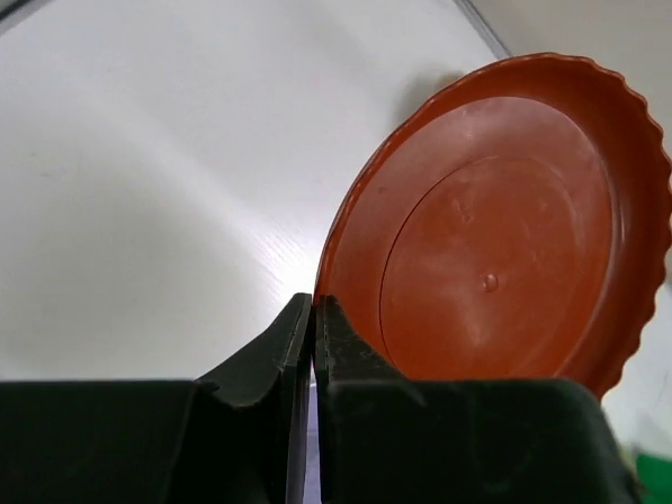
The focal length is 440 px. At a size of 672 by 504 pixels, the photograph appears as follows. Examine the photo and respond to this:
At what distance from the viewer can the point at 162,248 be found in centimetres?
34.9

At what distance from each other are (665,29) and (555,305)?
16.63 inches

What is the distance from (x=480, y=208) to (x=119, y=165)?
0.940 feet

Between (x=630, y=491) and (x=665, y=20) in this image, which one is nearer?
(x=630, y=491)

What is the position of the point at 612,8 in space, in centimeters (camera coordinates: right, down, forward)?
(28.7, -25.2, 45.5)

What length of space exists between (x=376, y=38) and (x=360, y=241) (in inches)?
15.21

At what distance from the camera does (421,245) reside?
15.6cm

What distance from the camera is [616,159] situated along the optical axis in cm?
19.1

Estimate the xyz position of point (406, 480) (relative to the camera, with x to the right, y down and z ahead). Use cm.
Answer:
(0.5, 1.5, 2.9)

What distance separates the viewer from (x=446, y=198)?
158mm

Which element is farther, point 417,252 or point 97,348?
point 97,348

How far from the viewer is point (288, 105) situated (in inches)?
16.07

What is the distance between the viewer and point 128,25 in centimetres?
35.1

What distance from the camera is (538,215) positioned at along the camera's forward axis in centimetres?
17.9

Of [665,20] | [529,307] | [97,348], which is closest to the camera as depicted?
[529,307]

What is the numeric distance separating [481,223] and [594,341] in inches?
3.66

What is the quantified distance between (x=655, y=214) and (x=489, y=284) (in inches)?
3.48

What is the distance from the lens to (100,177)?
33.3cm

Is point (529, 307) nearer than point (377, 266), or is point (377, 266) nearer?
point (377, 266)

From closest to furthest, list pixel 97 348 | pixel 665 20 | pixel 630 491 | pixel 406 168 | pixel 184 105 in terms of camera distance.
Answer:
pixel 630 491 → pixel 406 168 → pixel 97 348 → pixel 184 105 → pixel 665 20

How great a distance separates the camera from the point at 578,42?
19.72 inches

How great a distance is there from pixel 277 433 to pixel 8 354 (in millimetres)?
323

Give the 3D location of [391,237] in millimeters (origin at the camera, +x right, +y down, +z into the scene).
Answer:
(19, -5, 149)
